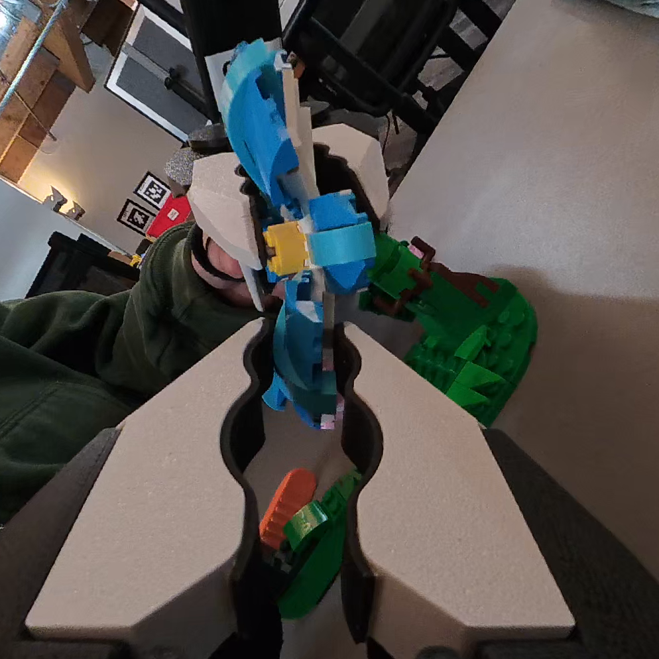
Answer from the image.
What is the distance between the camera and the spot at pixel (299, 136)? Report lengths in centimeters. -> 13.4 centimetres
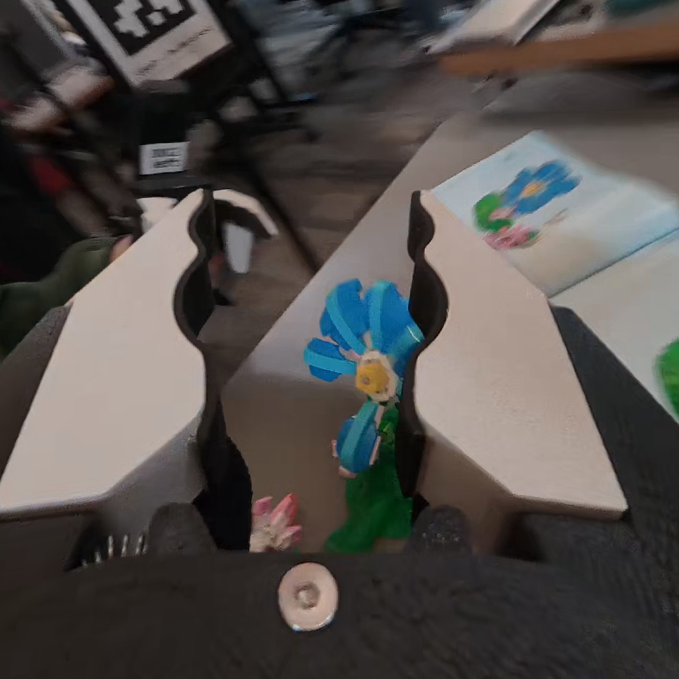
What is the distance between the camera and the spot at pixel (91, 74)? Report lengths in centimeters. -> 182.6 centimetres
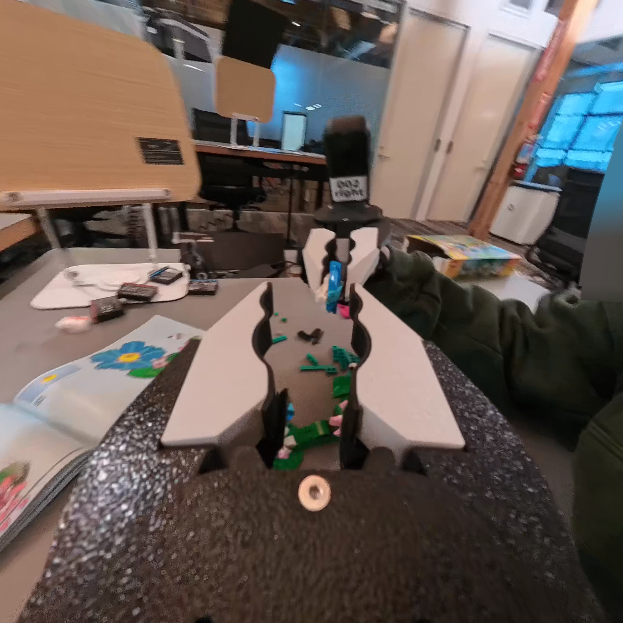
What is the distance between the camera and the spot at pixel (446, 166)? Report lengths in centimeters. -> 431.5 centimetres
